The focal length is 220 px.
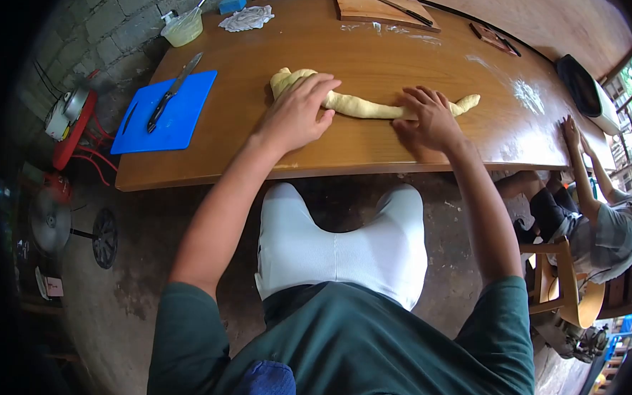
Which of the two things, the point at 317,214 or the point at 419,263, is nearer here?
the point at 419,263

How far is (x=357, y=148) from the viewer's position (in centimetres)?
39.7

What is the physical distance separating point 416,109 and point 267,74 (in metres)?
0.362

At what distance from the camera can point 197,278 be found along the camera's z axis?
26.0 cm

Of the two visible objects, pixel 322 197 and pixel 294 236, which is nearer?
pixel 294 236

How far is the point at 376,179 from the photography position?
118.4cm

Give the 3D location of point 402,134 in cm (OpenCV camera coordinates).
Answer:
(16.6, -12.1, 38.7)

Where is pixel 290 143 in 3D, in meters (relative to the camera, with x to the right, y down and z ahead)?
(-0.037, -0.079, 0.314)

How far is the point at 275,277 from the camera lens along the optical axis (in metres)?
0.539

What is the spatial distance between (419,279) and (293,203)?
43.9 cm

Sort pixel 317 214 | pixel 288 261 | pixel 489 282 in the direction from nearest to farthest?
1. pixel 489 282
2. pixel 288 261
3. pixel 317 214

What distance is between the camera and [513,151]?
396 mm

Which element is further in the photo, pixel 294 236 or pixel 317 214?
pixel 317 214

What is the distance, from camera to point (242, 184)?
0.295 meters

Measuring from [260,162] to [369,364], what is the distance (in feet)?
0.974

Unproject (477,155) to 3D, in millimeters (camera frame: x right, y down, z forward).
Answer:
(278, -71, 298)

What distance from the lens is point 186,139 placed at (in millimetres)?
413

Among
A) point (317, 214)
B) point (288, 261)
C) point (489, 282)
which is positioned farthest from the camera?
point (317, 214)

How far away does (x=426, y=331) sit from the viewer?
262 mm

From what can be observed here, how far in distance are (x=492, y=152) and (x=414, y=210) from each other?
0.966 feet

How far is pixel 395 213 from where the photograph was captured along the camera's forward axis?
1.984 feet

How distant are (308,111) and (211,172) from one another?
23.0 centimetres

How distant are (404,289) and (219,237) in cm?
45.9
